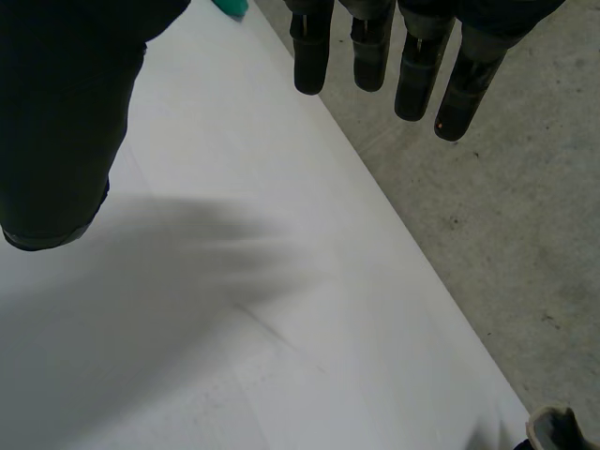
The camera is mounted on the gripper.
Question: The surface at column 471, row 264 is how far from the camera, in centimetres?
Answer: 62.6

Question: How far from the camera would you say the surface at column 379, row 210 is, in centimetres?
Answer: 59.1

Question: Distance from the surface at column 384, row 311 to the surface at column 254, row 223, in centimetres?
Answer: 17.2

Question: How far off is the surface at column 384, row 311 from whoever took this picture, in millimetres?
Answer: 366

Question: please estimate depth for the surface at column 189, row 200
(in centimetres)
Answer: 23.7

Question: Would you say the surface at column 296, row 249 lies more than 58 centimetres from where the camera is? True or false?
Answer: False

